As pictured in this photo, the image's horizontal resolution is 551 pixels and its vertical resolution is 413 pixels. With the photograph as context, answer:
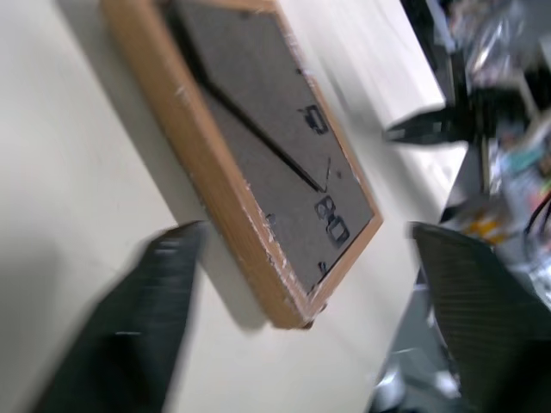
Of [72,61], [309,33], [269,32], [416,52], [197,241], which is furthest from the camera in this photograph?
[416,52]

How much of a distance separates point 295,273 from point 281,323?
0.080ft

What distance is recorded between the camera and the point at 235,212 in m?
0.146

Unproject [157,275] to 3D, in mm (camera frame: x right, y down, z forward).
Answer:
(-25, 14, 70)

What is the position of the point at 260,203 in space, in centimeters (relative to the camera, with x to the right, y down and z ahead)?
(-0.7, -0.2, 15.1)

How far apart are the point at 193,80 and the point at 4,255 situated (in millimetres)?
94

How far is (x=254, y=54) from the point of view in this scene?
186mm

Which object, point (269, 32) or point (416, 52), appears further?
point (416, 52)

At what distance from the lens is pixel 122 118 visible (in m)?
0.145

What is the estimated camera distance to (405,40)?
0.605 meters

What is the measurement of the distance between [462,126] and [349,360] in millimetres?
208

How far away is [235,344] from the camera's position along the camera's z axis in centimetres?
15.0

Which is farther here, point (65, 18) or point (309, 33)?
point (309, 33)

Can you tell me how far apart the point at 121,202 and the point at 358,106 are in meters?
0.270

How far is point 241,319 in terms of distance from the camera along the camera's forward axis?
0.514 feet

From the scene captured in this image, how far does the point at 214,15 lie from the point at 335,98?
164 millimetres

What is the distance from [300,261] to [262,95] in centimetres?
8.8

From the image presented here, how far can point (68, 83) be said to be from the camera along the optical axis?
0.133m

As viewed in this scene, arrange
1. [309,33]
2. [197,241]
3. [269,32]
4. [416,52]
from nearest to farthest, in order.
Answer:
[197,241] → [269,32] → [309,33] → [416,52]

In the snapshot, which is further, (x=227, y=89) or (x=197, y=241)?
(x=227, y=89)

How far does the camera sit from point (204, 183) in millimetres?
150

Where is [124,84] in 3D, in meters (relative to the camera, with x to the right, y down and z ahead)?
(-0.068, -0.055, 0.151)

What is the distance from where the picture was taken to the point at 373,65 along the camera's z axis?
1.366ft
